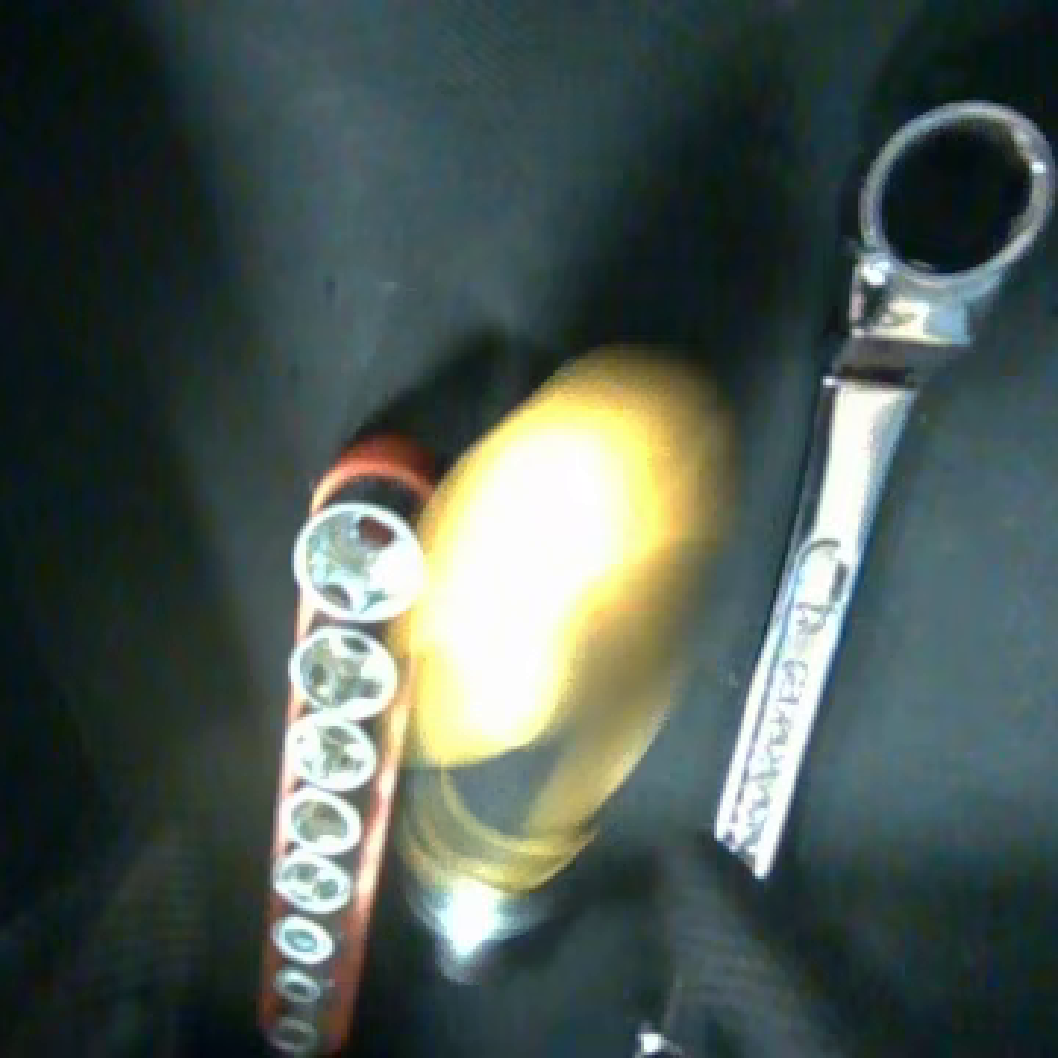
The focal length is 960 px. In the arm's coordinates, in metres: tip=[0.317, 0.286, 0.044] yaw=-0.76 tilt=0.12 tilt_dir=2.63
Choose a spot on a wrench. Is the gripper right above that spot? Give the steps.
Wrench: pixel (921, 304)
Where the gripper would land: (455, 691)
Gap right in the picture: about 0.051 m
Gap up in the picture: about 0.048 m
Picture right, in the arm's axes = (cos(yaw), sin(yaw)) = (cos(-0.76), sin(-0.76)) = (0.725, -0.689)
Picture up, in the arm's axes = (-sin(yaw), cos(yaw)) = (0.689, 0.725)
Move = gap right * picture right + gap up * picture up = 0.051 * (0.725, -0.689) + 0.048 * (0.689, 0.725) = (0.070, 0.000) m
Goal = tip + move = (0.317, 0.286) + (0.070, 0.000) = (0.387, 0.286) m
Distance to move = sqrt(0.070^2 + 0.000^2) = 0.070 m
Lined up (within 0.02 m)? 0.070 >= 0.02, so no
